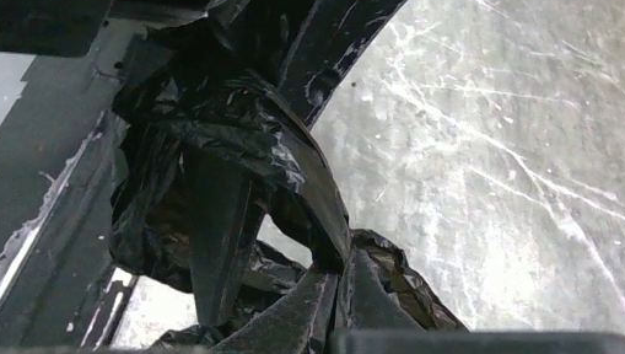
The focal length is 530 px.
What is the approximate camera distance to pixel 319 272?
4.79 inches

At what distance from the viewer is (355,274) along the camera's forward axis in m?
0.118

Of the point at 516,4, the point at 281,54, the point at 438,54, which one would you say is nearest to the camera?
the point at 281,54

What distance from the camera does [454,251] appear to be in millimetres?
335

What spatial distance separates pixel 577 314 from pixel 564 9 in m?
0.277

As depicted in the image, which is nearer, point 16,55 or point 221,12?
point 221,12

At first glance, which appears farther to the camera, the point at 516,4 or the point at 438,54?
the point at 516,4

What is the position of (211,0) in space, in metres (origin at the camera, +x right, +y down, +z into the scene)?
(-0.024, -0.043, 0.134)

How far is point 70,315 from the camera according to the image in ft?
1.010

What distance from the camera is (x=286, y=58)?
0.116 m

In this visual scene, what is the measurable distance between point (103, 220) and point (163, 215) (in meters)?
0.184

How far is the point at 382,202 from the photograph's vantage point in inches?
13.83

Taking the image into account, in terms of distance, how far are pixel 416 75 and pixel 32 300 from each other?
29.5cm

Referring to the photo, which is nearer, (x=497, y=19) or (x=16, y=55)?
(x=16, y=55)

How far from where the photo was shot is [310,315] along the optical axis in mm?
94

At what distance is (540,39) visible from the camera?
0.434m

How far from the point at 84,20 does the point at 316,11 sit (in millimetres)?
61

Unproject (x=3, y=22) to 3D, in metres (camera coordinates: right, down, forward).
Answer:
(-0.069, -0.035, 0.128)

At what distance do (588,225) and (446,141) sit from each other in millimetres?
114

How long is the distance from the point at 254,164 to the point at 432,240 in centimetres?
23.7

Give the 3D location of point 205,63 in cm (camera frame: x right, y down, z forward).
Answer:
(-2.5, -2.7, 13.3)

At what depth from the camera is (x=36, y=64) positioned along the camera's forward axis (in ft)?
1.282

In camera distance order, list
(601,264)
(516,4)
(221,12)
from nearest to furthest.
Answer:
(221,12)
(601,264)
(516,4)
